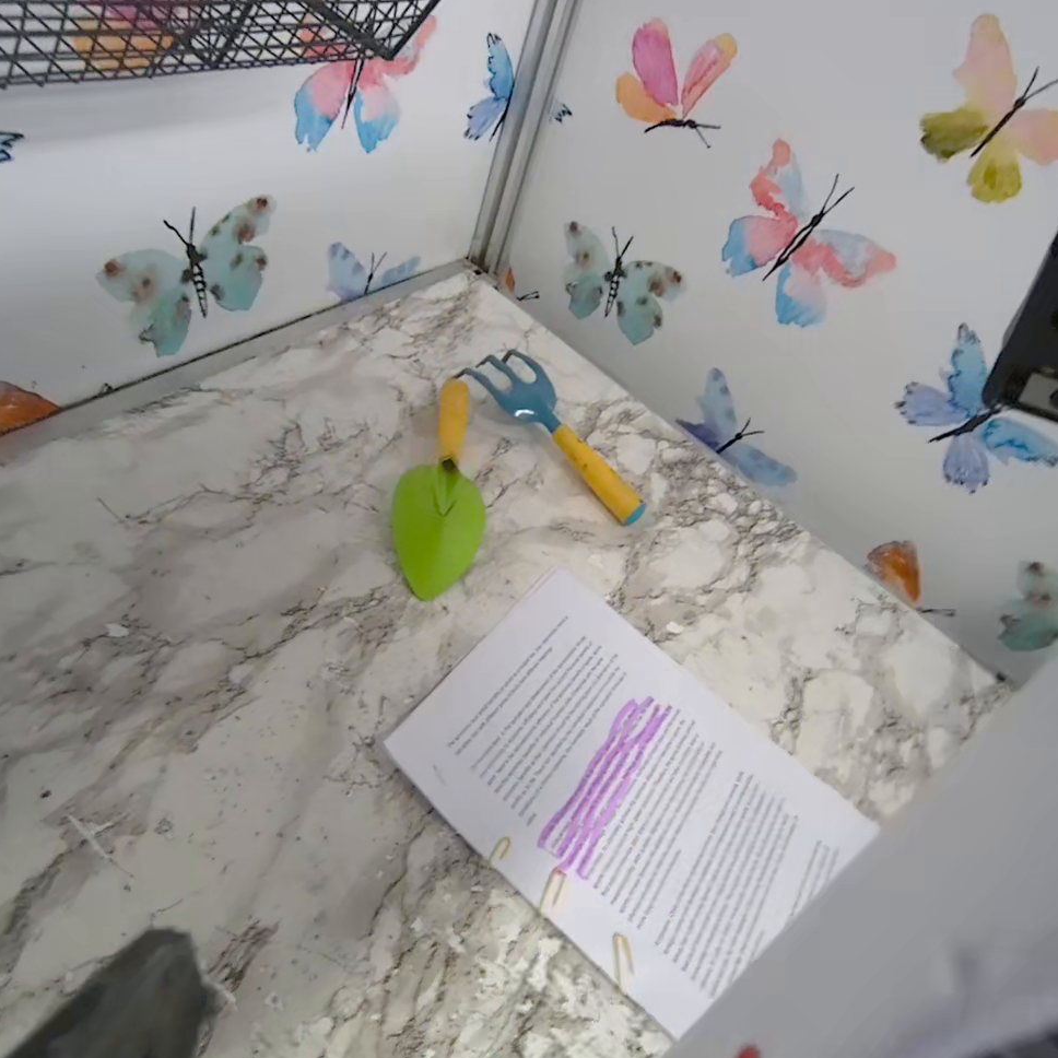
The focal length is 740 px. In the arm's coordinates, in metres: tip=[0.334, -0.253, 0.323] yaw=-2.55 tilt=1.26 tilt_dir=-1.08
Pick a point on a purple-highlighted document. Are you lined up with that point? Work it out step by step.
Purple-highlighted document: pixel (636, 816)
Where the gripper would land if lowered vertically: below the picture
Offset right in the picture ≈ 0.180 m
Offset up in the picture ≈ 0.180 m
Picture right, in the arm's axes = (cos(yaw), sin(yaw)) = (cos(-2.55), sin(-2.55)) = (-0.830, -0.558)
Picture up, in the arm's axes = (-sin(yaw), cos(yaw)) = (0.558, -0.830)
Move = offset right × picture right + offset up × picture up = 0.180 × (-0.830, -0.558) + 0.180 × (0.558, -0.830) = (-0.049, -0.250) m
New position = tip + move = (0.334, -0.253) + (-0.049, -0.250) = (0.285, -0.503) m
Length of the move = √((-0.049)² + (-0.250)²) = 0.255 m
Lined up (within 0.02 m)? 0.255 ≥ 0.02, so no
